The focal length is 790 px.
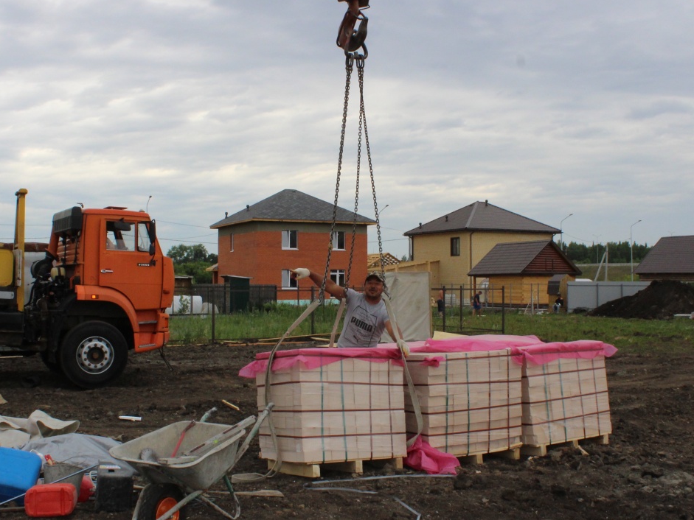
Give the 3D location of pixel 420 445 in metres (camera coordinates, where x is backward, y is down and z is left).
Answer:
(-7.14, 1.66, -0.66)

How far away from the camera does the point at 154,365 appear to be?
15480mm

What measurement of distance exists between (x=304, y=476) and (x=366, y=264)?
39518 millimetres

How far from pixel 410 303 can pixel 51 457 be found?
13273 mm

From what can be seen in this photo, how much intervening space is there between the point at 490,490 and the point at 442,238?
167 feet

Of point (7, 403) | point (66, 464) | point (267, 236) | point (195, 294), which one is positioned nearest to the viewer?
point (66, 464)

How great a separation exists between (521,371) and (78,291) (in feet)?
23.1

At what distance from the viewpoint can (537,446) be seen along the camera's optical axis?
25.5 ft

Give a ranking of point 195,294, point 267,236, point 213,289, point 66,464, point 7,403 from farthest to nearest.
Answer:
point 267,236 > point 195,294 > point 213,289 > point 7,403 > point 66,464

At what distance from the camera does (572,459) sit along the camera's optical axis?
7.78m

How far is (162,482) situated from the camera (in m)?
5.30

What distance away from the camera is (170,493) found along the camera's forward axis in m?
5.34

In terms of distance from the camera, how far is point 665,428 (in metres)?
9.84

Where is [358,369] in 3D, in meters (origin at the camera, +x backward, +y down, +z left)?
(-6.80, 0.94, -0.10)

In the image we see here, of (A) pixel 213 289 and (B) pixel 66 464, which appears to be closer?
(B) pixel 66 464

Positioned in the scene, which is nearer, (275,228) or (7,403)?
(7,403)

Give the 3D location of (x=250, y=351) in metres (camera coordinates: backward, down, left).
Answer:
(-18.49, 2.15, 2.26)

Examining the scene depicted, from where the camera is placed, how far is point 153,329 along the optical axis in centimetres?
1255

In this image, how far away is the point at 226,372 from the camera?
48.6 ft

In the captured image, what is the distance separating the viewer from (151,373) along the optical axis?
14355 millimetres

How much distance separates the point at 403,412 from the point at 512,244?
44250 millimetres

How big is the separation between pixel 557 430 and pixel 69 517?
4796 mm

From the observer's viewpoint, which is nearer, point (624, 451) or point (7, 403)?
point (624, 451)
